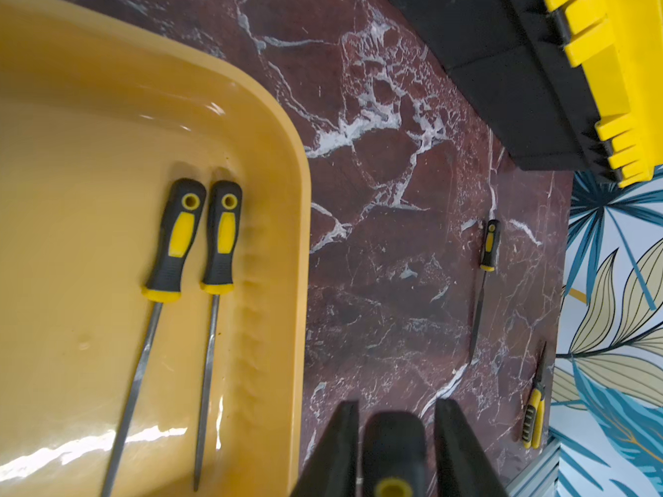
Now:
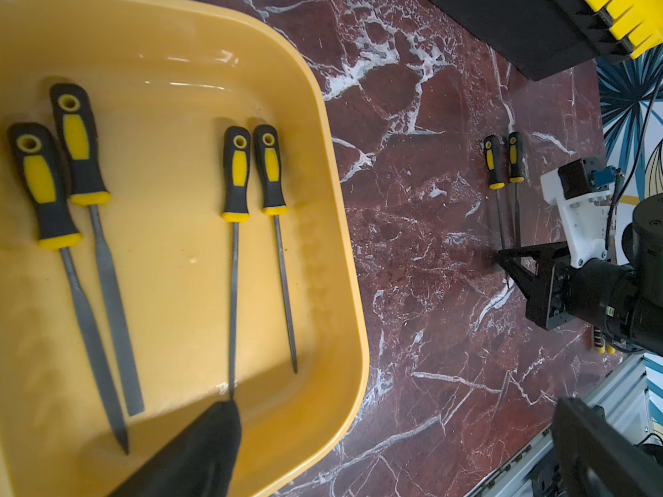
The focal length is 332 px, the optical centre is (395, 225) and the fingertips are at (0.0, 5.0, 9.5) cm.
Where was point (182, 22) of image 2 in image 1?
[140, 55]
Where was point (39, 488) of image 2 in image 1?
out of view
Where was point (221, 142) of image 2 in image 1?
[166, 196]
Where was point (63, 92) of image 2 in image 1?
out of view
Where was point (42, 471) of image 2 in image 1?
out of view
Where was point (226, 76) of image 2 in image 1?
[193, 116]
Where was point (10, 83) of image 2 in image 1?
out of view
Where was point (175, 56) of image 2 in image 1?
[125, 84]
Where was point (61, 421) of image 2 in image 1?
out of view
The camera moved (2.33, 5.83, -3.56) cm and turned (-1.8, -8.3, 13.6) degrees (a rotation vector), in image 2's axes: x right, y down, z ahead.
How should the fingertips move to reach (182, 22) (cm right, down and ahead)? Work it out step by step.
Match in image 1: (140, 55)
Lens distortion: small
Without the rotation = (140, 55) rotated by (1.8, 8.3, -13.6) degrees = (176, 114)
Disparity in y = 114 − 22 = 92 px
Pixels from centre = 114 − 225 = -111 px
Depth = (focal length × move down − pixels from centre × move ahead) ÷ disparity = (332 × 5.83 − (-111) × (-3.56)) ÷ 92 = (1935.56 − 395.16) ÷ 92 = 1540.4 ÷ 92 = 16.7 cm
Right of the camera ≈ -10.7 cm
Down from the camera ≈ -9.6 cm
Offset = (right, down, depth) − fingertips = (-10.7, -9.6, 16.7) − (0.0, 5.0, 9.5) = (-10.7, -14.6, 7.2) cm
Is that point where the fingertips would close? no
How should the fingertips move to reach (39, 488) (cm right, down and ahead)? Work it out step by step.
Match in image 1: out of view, so can't triangulate
Depth by eye ≈ 13.9 cm
Right of the camera ≈ -15.0 cm
Down from the camera ≈ 10.4 cm
Offset = (right, down, depth) − fingertips = (-15.0, 10.4, 13.9) − (0.0, 5.0, 9.5) = (-15.0, 5.4, 4.4) cm
Is that point where the fingertips would close? no
